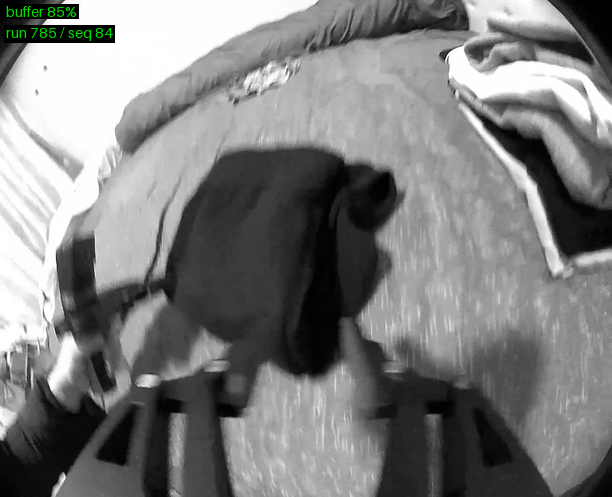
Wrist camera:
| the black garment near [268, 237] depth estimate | 18.2 centimeters |
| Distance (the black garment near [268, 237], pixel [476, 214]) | 20.0 centimeters |
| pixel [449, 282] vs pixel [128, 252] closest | Pixel [449, 282] |
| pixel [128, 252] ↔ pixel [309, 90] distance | 58.3 centimeters |
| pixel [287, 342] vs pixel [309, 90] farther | Pixel [309, 90] |
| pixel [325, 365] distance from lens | 18.2 centimeters |
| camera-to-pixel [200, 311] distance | 21.4 centimeters |
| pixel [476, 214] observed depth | 18.4 centimeters |
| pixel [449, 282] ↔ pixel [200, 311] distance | 23.2 centimeters |
